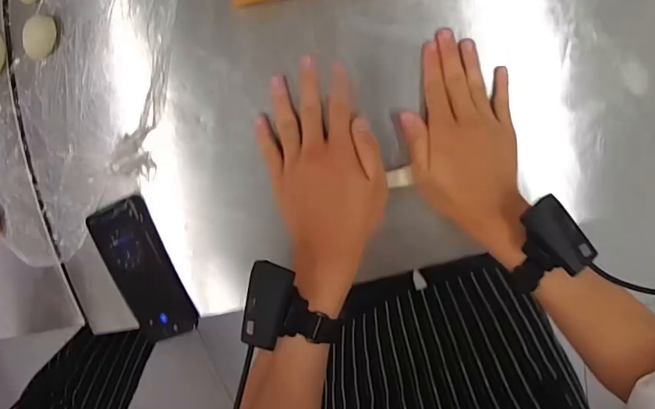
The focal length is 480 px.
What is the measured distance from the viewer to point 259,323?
38.3 centimetres

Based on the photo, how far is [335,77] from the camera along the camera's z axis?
17.54 inches

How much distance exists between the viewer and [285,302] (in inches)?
15.36

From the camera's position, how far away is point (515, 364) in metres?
0.624

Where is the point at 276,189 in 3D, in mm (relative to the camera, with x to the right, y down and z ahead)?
(-49, -13, 454)

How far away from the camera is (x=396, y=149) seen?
46.1 centimetres

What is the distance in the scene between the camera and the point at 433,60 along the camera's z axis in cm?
43.3

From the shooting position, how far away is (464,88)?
0.430 m

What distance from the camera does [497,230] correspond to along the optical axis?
41.0cm

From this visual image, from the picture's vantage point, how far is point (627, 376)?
1.132ft

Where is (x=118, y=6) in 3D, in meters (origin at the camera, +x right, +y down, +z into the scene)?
(-0.242, -0.198, 0.452)
